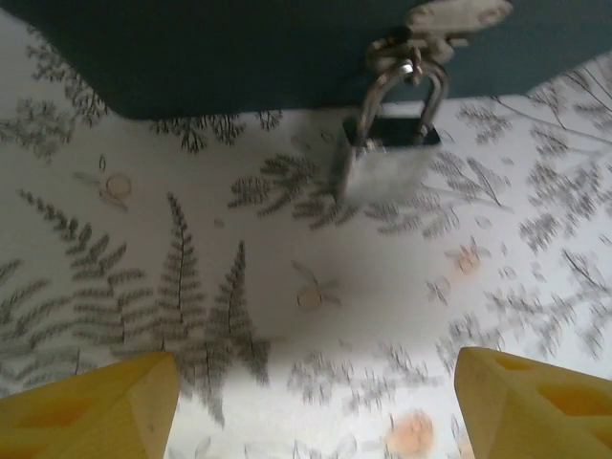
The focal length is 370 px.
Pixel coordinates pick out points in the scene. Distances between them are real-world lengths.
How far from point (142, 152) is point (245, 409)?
0.303 feet

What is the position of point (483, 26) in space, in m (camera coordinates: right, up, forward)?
(0.038, 0.045, 0.081)

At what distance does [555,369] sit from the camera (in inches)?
2.98

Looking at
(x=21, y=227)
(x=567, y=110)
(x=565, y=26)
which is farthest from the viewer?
(x=567, y=110)

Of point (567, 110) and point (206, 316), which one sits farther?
point (567, 110)

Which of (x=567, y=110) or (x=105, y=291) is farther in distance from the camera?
(x=567, y=110)

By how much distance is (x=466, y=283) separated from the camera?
0.145 meters

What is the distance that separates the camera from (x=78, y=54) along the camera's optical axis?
0.077 meters

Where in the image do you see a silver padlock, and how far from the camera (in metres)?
[387,158], 0.111 metres

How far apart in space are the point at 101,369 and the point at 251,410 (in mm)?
61

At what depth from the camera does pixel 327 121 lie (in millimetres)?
135

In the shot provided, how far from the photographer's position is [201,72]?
91mm

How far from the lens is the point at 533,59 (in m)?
0.111

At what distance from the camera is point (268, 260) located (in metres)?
0.129

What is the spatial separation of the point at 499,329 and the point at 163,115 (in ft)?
0.484

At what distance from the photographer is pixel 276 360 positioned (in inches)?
5.06

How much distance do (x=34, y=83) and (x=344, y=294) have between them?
12.1cm

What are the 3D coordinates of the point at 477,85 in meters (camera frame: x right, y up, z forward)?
(0.060, 0.051, 0.131)
